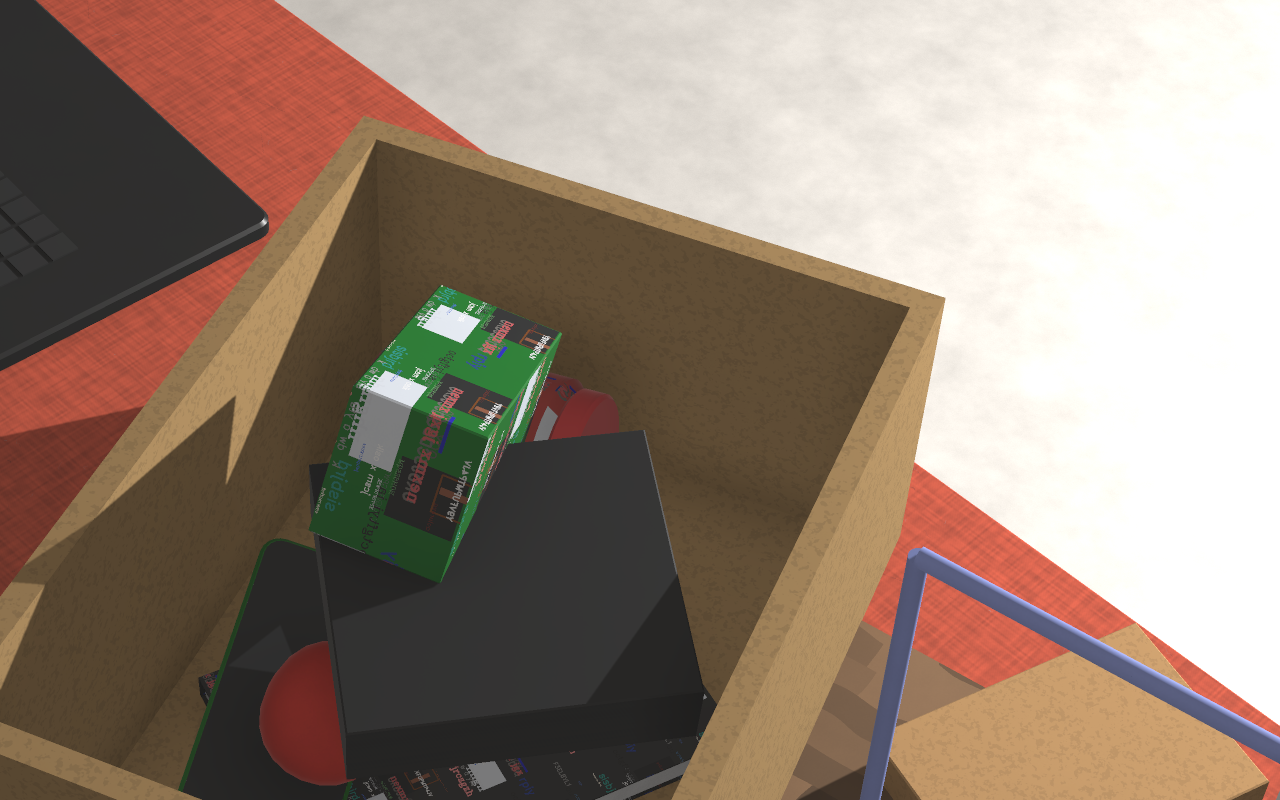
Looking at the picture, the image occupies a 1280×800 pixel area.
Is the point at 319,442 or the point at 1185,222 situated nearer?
the point at 319,442

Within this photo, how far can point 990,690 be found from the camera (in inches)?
48.76

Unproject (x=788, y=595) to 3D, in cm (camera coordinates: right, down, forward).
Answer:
(6.2, 8.1, 108.4)

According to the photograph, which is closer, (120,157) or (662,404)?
(662,404)

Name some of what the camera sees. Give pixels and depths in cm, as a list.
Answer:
- box [518,621]: 110.6 cm

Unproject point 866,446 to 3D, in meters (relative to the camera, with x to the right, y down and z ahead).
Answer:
(0.099, 0.020, 1.144)

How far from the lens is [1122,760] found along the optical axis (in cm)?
121.4

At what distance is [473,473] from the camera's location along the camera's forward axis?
109.0cm

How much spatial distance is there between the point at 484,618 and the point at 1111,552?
1.22 meters

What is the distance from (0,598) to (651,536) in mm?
277

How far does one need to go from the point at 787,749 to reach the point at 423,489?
0.22m

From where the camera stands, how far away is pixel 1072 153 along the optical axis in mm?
2589

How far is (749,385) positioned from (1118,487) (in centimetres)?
106.9

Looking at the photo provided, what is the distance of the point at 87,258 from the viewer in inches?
56.14

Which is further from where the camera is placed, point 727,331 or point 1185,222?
point 1185,222

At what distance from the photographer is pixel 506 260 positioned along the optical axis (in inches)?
50.78

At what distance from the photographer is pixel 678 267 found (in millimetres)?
1247

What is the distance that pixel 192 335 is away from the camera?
4.615 feet
